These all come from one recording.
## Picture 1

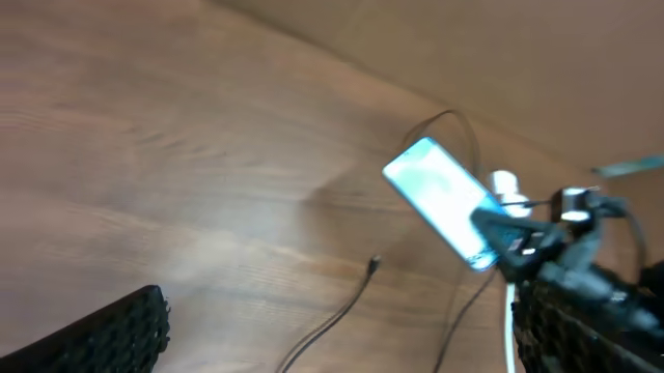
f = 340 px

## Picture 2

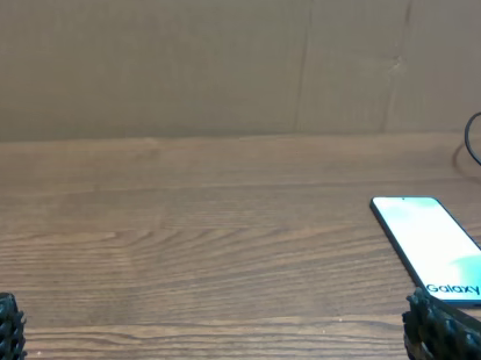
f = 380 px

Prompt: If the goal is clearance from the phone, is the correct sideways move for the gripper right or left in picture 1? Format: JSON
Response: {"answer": "left"}

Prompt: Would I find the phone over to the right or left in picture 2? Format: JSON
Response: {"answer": "right"}

